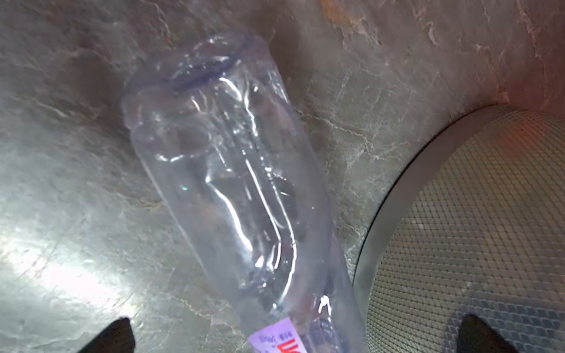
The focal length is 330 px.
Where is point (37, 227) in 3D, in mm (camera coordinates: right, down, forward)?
(-89, 17, 124)

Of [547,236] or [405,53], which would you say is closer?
[547,236]

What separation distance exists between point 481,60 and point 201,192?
0.641 feet

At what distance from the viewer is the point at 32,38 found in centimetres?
10.0

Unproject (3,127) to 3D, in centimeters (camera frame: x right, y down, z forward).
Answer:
(-8.8, -1.5, 10.7)

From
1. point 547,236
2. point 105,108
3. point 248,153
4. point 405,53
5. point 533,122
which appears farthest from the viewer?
point 533,122

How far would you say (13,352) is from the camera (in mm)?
140

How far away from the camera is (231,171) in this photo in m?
0.094

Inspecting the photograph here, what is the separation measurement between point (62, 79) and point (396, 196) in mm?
176

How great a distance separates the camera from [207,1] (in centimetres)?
11.7

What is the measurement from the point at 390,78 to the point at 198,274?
0.136 m

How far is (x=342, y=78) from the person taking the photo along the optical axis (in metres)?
0.157

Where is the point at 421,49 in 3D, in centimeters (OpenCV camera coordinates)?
(7.6, -6.5, 17.2)

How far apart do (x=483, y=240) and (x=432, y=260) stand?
1.11 inches

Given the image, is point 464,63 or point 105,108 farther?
point 464,63

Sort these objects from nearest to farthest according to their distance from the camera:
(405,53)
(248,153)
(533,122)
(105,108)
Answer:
(248,153), (105,108), (405,53), (533,122)

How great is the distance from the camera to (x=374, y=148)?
7.32 inches

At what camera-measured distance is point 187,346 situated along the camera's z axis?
0.183m

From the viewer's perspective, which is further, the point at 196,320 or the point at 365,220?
the point at 365,220

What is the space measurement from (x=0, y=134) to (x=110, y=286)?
7.1cm

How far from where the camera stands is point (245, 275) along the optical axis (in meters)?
0.111

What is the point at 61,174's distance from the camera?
120 millimetres

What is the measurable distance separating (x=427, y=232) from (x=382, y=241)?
0.029 m
